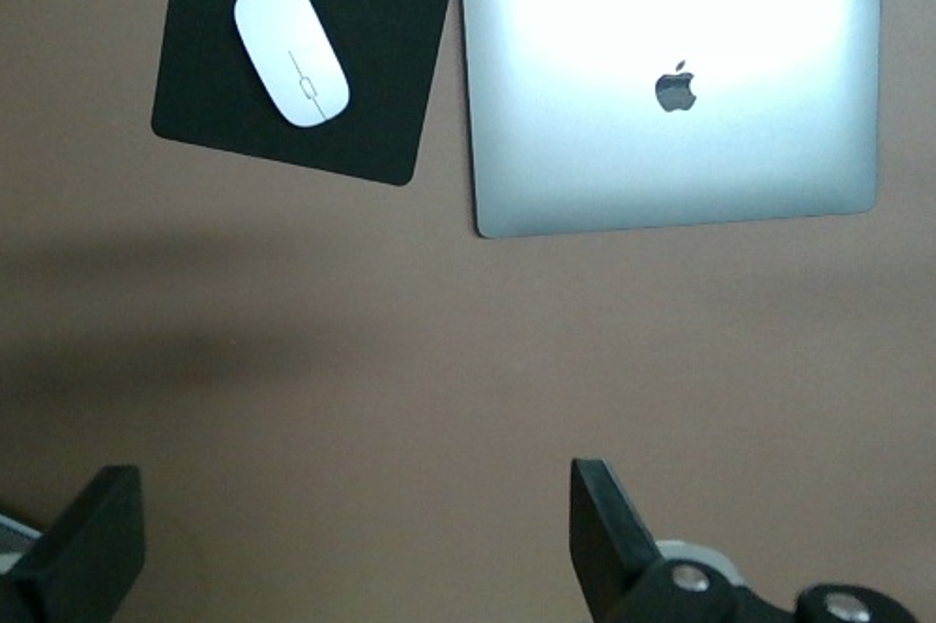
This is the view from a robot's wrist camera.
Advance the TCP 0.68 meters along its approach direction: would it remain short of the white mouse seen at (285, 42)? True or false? False
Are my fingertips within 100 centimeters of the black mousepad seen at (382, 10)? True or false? True
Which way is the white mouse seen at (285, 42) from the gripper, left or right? I'm going with left.
